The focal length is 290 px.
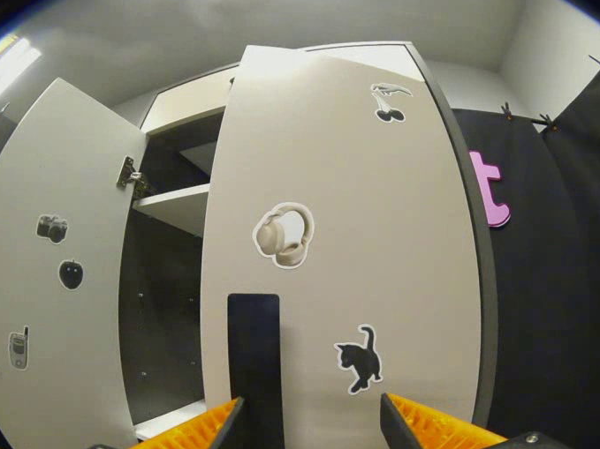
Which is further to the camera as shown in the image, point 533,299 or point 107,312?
point 533,299

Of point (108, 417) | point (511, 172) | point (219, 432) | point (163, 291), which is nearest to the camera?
point (219, 432)

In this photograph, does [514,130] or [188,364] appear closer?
[188,364]

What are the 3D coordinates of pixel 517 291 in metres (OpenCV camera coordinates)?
(0.548, 0.165, 0.531)

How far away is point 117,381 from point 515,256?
917 mm

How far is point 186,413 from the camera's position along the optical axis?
1.332ft

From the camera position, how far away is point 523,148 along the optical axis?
2.253 feet

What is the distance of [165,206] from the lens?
45.1cm

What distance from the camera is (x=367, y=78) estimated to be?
27.7 centimetres

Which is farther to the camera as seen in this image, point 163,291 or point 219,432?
point 163,291

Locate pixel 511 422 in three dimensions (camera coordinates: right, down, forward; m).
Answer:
(0.554, 0.544, 0.381)

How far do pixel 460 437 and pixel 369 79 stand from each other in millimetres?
355

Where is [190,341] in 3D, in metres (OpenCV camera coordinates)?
(-0.247, 0.286, 0.535)

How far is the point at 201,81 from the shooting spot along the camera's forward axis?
1.557ft

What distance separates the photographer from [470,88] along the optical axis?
1.33 meters

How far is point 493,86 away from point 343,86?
1.87 meters

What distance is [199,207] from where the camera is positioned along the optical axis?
46.7 cm

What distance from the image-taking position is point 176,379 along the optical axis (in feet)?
1.48

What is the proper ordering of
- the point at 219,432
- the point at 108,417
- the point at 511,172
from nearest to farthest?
the point at 219,432 → the point at 108,417 → the point at 511,172

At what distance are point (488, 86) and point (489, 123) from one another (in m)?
1.04

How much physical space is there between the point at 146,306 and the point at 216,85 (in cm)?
47.6

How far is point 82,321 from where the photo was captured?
283 millimetres

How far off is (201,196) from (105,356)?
0.33 metres
